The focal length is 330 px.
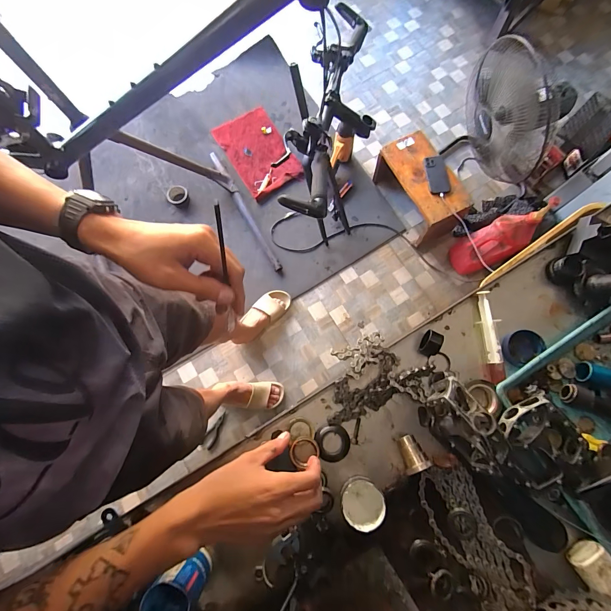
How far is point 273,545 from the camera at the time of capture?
42.9cm

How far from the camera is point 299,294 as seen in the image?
144.8 centimetres

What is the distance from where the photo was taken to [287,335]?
1.36 m

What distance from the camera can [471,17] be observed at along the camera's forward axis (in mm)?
1802

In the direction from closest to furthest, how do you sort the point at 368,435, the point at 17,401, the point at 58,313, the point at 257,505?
the point at 17,401
the point at 58,313
the point at 257,505
the point at 368,435

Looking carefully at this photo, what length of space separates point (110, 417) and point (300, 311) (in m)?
1.07

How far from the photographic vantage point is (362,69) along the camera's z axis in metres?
1.77

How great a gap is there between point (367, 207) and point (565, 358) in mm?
1165

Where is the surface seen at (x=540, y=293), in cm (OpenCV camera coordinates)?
(36.7, -1.9, 51.0)

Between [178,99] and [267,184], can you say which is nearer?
[267,184]

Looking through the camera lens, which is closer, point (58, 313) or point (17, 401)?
point (17, 401)

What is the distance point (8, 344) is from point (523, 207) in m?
1.72

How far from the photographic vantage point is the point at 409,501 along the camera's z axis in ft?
1.45

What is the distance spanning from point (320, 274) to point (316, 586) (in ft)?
3.79

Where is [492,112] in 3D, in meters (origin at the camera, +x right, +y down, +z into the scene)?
(0.692, -0.711, 1.207)

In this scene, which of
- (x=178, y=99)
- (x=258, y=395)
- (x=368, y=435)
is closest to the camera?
(x=368, y=435)

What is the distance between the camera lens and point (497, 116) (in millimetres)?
1196

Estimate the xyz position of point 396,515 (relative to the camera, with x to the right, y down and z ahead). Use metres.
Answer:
(0.123, 0.283, 0.440)

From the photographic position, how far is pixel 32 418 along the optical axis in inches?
10.19

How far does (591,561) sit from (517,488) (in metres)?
0.10

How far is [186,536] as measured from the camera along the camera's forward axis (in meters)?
0.33

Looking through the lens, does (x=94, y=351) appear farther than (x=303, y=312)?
No

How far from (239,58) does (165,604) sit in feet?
7.19
